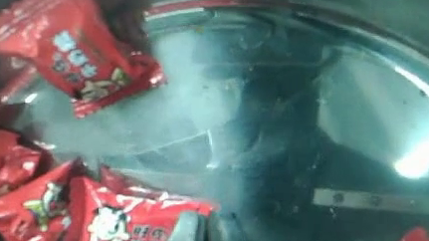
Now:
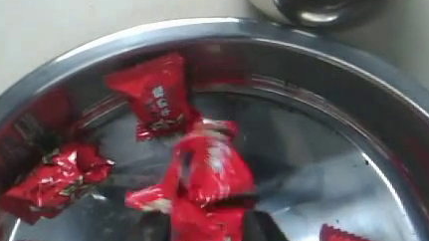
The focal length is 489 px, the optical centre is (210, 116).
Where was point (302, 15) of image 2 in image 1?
out of view
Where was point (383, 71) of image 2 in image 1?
out of view
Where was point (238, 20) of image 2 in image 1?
out of view
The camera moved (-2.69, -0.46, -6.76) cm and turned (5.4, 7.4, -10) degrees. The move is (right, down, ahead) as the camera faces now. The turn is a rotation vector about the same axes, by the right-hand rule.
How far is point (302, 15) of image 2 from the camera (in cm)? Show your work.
Same point in image 1: out of view, so can't triangulate
Depth by eye ≈ 16.4 cm
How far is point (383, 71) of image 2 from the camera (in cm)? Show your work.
Same point in image 1: out of view, so can't triangulate
Depth by eye ≈ 16.7 cm
